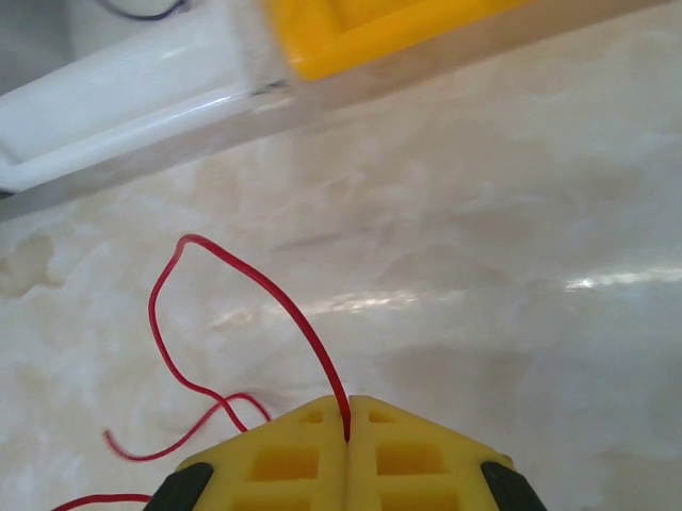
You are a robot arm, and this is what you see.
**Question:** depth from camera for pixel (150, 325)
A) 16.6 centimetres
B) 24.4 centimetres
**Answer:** A

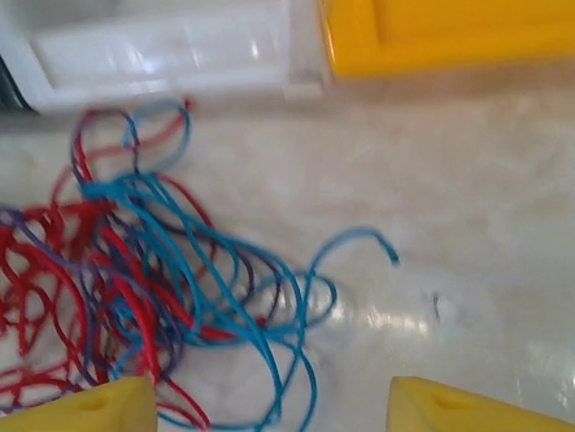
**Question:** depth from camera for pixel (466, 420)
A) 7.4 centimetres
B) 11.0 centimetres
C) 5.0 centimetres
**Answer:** A

